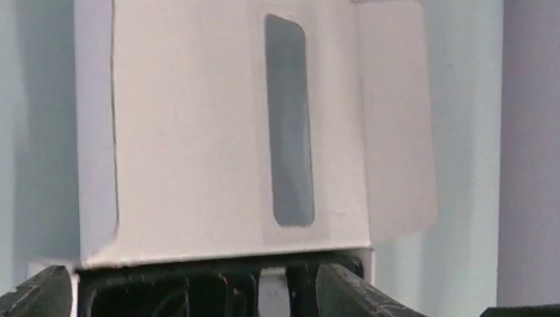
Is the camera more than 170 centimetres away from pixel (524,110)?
no
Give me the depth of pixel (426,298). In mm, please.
The distance from the camera to pixel (426,298) is 631 millimetres.
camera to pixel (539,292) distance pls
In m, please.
Pixel (539,292) sits 0.795 metres from the camera.
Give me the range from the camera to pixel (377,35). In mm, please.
Pixel (377,35) lies at roughly 452 millimetres from the camera.
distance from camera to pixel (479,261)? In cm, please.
Pixel (479,261) is at a depth of 73.8 centimetres.
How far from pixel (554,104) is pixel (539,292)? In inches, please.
The straight-line distance between pixel (539,292) and pixel (554,104) is 10.6 inches.
